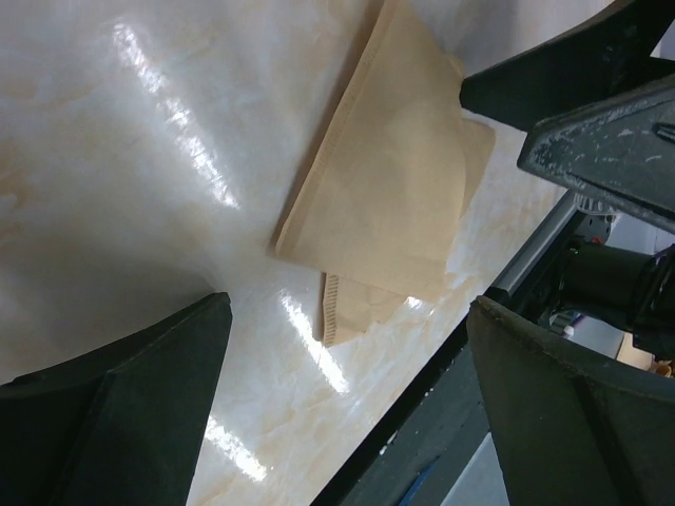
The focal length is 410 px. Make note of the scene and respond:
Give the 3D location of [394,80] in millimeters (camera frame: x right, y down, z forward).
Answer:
(23, -76, 180)

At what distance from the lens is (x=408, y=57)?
0.591ft

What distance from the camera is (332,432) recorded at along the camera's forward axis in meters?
0.22

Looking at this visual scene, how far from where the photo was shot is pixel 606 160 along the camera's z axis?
11.9 centimetres

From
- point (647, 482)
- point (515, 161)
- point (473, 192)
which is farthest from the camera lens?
point (515, 161)

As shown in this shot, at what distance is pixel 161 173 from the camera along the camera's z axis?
127mm

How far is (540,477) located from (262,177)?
0.12 meters

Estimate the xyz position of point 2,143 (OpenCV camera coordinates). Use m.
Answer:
(-0.083, -0.027, 0.100)

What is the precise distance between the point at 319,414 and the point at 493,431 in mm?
106

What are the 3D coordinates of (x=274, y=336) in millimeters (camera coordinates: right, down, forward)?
(-29, 35, 174)

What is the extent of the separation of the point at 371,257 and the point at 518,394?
0.10 m

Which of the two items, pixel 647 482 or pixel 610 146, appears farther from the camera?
pixel 610 146

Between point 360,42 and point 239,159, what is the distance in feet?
0.23

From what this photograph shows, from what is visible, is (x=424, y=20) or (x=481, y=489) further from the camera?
(x=481, y=489)

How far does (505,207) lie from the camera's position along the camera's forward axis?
0.28m

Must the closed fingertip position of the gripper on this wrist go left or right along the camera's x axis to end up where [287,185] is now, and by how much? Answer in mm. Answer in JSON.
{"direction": "left", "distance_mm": 22}

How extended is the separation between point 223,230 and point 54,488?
9.2 centimetres

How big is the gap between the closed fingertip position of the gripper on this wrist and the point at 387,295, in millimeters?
68

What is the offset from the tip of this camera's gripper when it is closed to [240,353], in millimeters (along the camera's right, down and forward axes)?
(-42, 21, 15)

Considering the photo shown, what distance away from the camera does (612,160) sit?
4.67 inches

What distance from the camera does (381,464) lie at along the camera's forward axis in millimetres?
257

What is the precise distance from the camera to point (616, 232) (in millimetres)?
448

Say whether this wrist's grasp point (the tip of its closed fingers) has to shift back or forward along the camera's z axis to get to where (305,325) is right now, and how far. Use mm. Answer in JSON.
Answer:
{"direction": "forward", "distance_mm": 35}

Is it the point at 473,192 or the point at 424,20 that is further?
the point at 473,192

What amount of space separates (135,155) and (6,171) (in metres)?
0.03

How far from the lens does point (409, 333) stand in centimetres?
24.3

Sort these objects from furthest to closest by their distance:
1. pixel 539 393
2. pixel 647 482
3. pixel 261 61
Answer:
pixel 261 61 → pixel 539 393 → pixel 647 482
